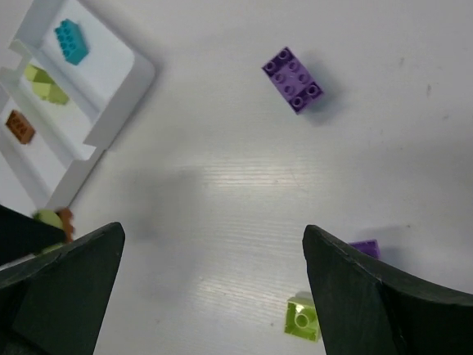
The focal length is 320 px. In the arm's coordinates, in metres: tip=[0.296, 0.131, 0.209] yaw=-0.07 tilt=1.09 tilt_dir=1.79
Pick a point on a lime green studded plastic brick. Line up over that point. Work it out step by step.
Lime green studded plastic brick: pixel (301, 313)
Going straight down, the gripper lands at: (312, 234)
Gap right in the picture ~ -0.008 m
Gap up in the picture ~ -0.074 m
Picture right, in the arm's axes = (cos(yaw), sin(yaw)) = (cos(-0.07), sin(-0.07)) = (0.998, -0.070)
Picture up, in the arm's axes = (-sin(yaw), cos(yaw)) = (0.070, 0.998)
Move = gap right * picture right + gap up * picture up = -0.008 * (0.998, -0.070) + (-0.074) * (0.070, 0.998) = (-0.013, -0.073) m
Goal = tip + move = (0.296, 0.131) + (-0.013, -0.073) = (0.283, 0.058) m
Length of the move = sqrt((-0.013)**2 + (-0.073)**2) = 0.074 m
Lined up to begin with (within 0.02 m)? 0.074 >= 0.02, so no
